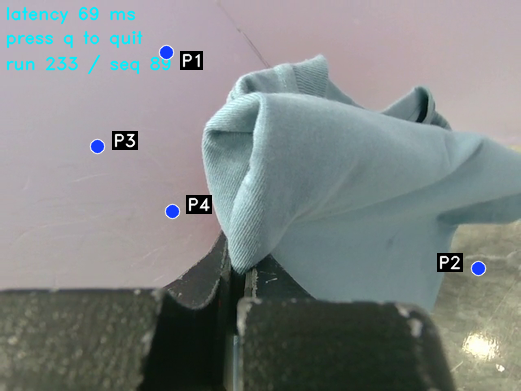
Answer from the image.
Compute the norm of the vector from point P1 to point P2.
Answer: About 0.466 m.
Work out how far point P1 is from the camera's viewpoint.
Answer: About 0.393 m.
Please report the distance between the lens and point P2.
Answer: About 0.385 m.
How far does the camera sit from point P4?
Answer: About 0.444 m.
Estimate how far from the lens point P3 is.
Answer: About 0.356 m.
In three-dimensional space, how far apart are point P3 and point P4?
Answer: About 0.131 m.
